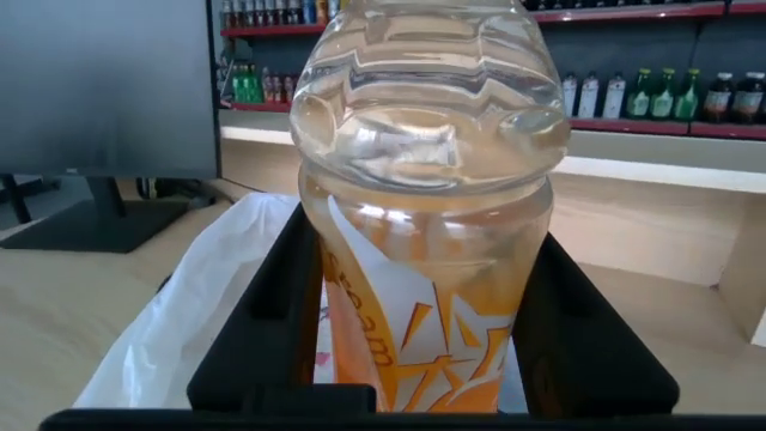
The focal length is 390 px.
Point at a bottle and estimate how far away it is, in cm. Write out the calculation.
Location: (615, 87)
Opposite edges: (610, 118), (619, 72)
Span in pixels = √((619 − 610)² + (118 − 72)²) = 47 px
Actual span ≈ 17.7 cm
Distance = focal length × actual span / span in pixels = 390 × 17.7 / 47 = 146.9 cm
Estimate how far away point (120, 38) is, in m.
0.582
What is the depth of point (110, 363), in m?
0.320
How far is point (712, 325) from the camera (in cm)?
41.6
